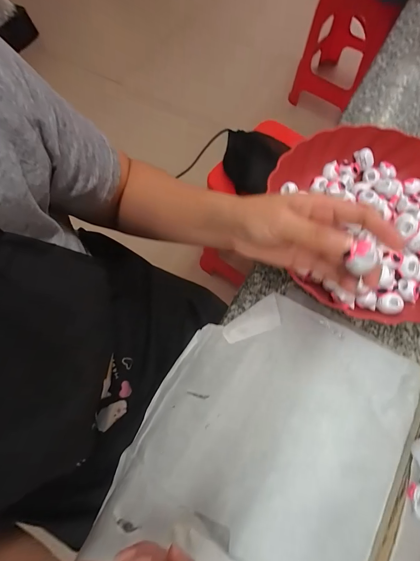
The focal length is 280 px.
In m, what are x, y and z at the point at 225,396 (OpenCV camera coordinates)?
(0.019, 0.115, 0.277)

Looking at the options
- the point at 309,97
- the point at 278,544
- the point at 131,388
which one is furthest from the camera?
the point at 309,97

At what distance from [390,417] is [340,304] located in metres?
0.118

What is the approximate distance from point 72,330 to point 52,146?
0.443ft

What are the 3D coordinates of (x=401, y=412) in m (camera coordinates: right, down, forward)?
(0.189, 0.130, 0.248)

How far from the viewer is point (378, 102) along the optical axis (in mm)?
413

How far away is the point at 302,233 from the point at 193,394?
19.0 centimetres

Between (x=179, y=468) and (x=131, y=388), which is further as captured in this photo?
(x=131, y=388)

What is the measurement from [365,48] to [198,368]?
79.61 inches

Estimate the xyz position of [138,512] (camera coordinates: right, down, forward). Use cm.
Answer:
(-5.8, 20.2, 25.5)

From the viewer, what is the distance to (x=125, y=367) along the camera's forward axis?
0.330 metres

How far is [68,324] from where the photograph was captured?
24.0 cm

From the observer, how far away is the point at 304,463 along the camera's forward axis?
9.85 inches

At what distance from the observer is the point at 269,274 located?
32.2cm

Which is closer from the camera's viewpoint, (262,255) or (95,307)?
(262,255)

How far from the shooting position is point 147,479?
0.870ft

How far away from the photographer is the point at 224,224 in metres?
0.240

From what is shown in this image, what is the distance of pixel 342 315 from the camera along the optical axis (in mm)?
293

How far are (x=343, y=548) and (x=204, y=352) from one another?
21.0 centimetres

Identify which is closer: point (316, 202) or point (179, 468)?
point (316, 202)

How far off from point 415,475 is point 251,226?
0.835ft

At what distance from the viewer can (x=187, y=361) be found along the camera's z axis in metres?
0.301

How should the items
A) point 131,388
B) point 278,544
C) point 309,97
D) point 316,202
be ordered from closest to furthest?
point 316,202 → point 278,544 → point 131,388 → point 309,97
